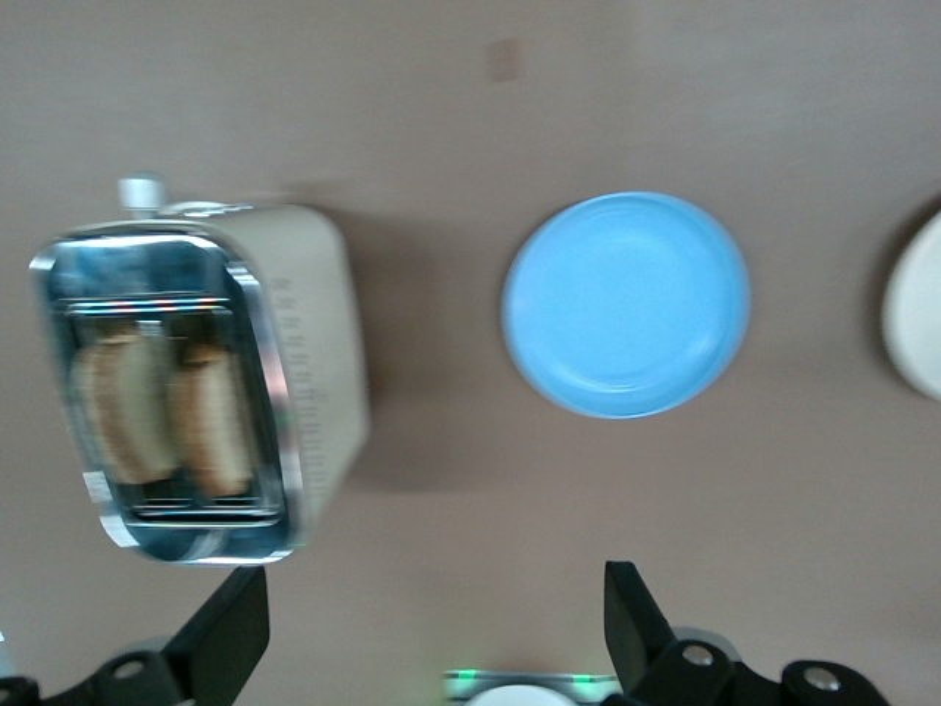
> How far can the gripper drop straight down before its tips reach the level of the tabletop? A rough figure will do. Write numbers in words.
thirty-seven centimetres
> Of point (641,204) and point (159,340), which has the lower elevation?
point (641,204)
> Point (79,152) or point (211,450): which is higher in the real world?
point (211,450)
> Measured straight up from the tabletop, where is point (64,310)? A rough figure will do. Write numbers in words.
eighteen centimetres
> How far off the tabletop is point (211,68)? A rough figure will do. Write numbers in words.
zero centimetres
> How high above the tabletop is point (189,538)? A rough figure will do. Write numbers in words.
eighteen centimetres
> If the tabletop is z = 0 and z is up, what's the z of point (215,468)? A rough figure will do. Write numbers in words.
twenty centimetres
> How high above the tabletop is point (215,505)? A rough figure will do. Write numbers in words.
eighteen centimetres
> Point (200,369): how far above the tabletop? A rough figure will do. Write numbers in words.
nineteen centimetres
